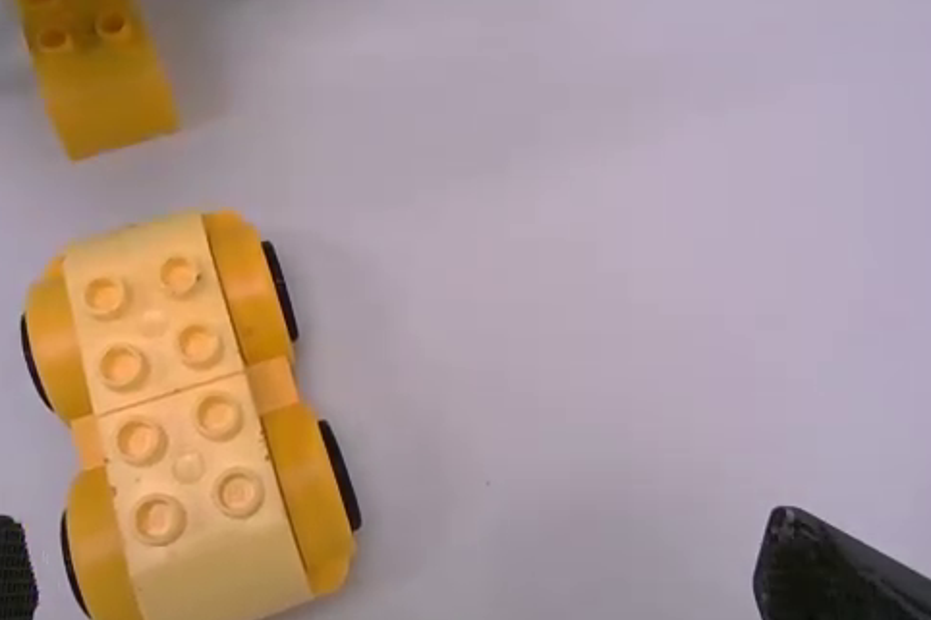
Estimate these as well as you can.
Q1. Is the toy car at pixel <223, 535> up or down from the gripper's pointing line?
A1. Shift down.

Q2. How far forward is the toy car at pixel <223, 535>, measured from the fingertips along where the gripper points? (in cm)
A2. Roughly 4.0 cm ahead of the tips.

